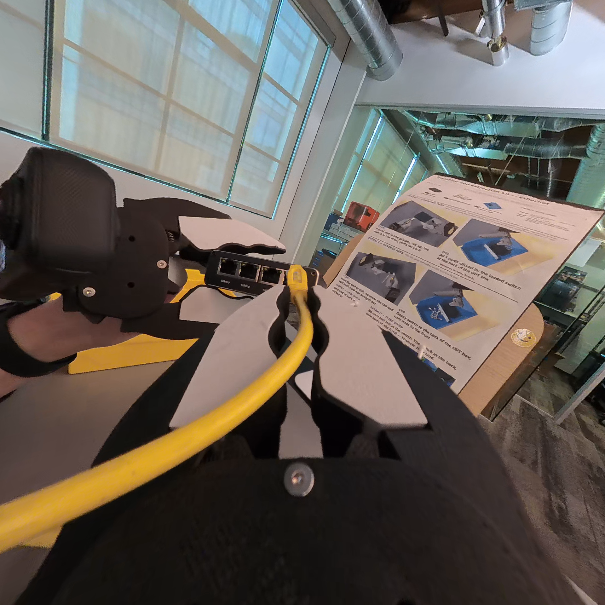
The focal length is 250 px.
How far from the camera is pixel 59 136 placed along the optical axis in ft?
6.429

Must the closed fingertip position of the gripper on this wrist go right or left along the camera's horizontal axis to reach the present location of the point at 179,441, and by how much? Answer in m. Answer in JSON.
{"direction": "left", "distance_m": 0.023}

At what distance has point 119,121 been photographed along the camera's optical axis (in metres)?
2.133

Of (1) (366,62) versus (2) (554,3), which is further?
(1) (366,62)

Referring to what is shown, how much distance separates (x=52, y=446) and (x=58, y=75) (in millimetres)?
2777

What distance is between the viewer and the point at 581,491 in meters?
1.839

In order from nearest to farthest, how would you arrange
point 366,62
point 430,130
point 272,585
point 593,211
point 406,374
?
point 272,585 < point 406,374 < point 593,211 < point 366,62 < point 430,130

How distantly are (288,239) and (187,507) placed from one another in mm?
3740

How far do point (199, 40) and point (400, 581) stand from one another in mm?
3320

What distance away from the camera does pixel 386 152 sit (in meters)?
4.507

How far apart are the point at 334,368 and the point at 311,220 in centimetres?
384.1

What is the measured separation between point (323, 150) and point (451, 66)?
144.8 cm

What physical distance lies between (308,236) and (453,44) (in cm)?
240.6

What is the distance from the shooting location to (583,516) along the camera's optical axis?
159.7 cm

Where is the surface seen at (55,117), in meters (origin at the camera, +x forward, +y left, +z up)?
(1.900, 1.850, 1.386)

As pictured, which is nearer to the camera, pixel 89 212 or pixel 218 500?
pixel 218 500

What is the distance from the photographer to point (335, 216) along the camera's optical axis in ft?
12.319

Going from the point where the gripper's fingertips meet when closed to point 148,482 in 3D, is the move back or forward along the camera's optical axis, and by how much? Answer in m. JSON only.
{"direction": "back", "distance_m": 0.092}

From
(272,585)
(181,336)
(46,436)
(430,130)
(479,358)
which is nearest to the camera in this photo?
(272,585)

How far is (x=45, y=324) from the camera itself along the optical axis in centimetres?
18.8

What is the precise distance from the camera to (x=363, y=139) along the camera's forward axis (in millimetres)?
4006

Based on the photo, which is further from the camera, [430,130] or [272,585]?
[430,130]

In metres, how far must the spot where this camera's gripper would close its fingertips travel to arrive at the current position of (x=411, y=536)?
0.114

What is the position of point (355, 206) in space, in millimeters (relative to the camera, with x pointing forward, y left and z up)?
(4036, -844, 1525)

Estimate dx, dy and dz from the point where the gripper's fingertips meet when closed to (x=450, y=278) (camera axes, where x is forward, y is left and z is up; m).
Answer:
(0.261, -0.239, 0.032)

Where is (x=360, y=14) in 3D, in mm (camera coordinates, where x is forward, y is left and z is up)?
(2220, -503, 2518)

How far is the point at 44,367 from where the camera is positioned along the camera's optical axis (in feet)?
0.662
